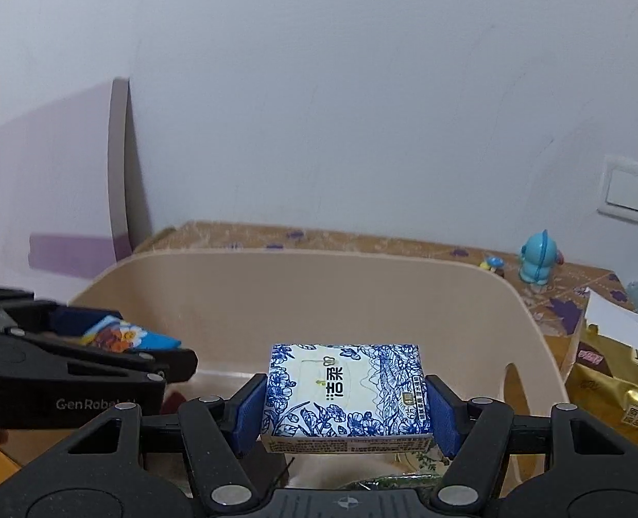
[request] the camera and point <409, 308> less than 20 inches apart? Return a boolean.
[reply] true
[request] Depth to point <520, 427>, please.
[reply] 3.1 inches
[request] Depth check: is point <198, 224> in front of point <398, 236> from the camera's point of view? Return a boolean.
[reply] false
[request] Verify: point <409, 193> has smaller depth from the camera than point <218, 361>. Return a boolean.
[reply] false
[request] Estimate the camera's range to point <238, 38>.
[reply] 20.1 inches
